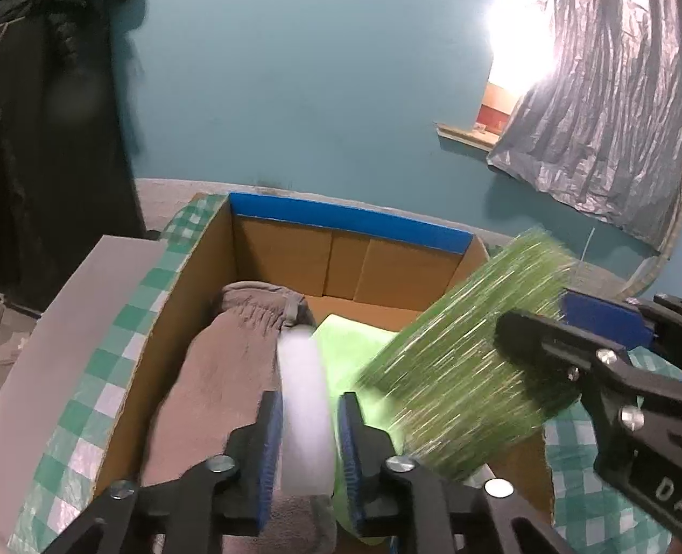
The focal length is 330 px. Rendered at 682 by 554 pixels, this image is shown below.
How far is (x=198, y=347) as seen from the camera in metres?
0.19

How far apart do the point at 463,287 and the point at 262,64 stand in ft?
3.00

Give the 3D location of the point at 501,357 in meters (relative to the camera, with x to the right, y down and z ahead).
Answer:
(0.063, 0.029, 0.114)

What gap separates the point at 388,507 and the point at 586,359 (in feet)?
0.25

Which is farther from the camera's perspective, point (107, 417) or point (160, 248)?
point (160, 248)

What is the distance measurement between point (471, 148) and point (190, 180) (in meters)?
0.93

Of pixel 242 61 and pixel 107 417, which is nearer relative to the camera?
pixel 107 417

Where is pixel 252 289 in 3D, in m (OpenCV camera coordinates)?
(-0.067, 0.009, 0.244)

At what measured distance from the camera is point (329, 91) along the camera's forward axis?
0.82 metres

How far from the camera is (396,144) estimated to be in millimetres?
917

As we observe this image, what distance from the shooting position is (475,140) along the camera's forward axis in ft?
2.77

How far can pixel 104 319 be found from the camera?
0.907 ft

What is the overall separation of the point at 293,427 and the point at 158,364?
0.327 ft

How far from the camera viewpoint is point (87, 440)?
0.19 meters

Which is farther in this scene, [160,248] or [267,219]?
[160,248]

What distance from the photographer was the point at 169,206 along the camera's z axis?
111.6 centimetres

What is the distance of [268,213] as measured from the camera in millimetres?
279
